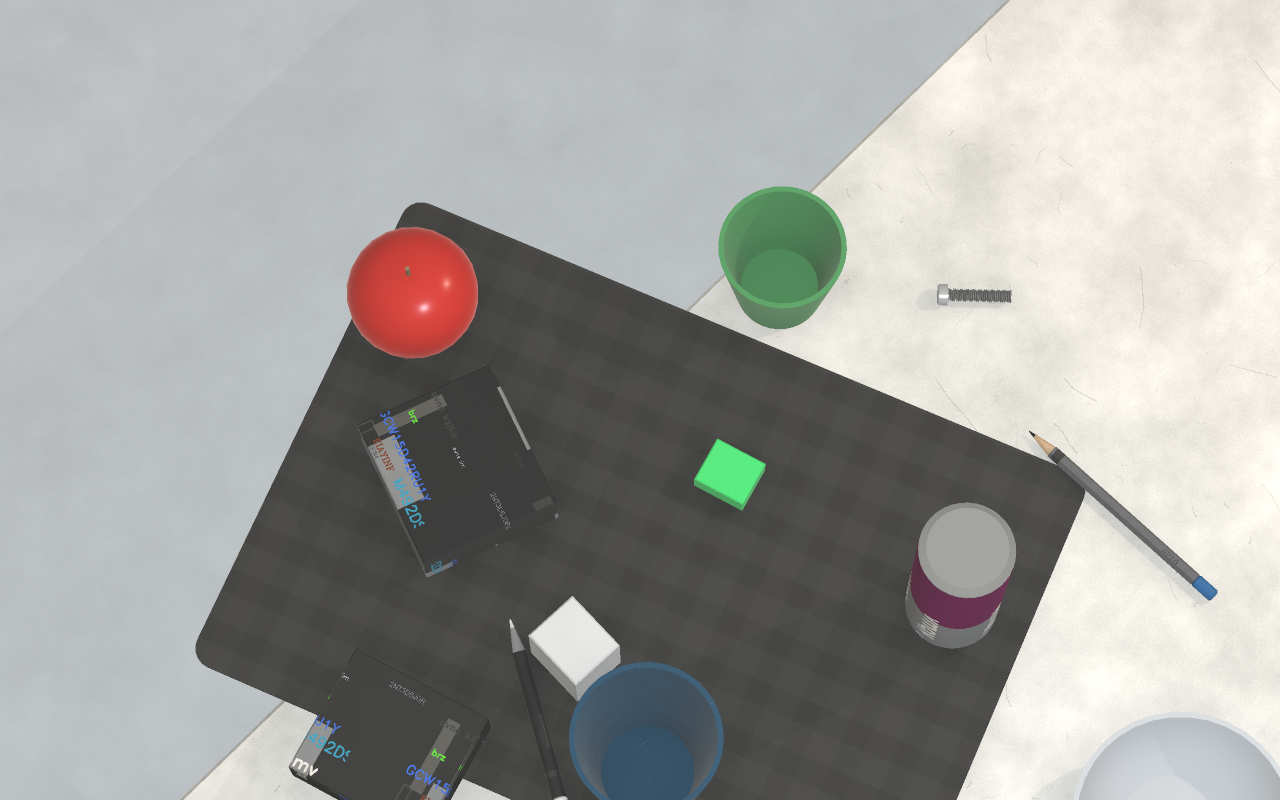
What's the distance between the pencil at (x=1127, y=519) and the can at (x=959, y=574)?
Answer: About 0.6 feet.
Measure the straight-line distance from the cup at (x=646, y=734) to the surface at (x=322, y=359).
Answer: ~3.1 feet
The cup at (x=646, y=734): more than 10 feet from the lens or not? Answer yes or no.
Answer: no
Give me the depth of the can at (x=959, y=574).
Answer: Maybe 6.9 feet.
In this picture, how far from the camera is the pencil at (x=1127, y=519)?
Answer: 7.3 feet or so.
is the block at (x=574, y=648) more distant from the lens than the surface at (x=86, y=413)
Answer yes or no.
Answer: no
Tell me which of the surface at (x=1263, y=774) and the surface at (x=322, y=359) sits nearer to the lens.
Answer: Pretty sure it's the surface at (x=1263, y=774).
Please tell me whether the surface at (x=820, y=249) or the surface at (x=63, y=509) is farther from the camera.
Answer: That would be the surface at (x=63, y=509).
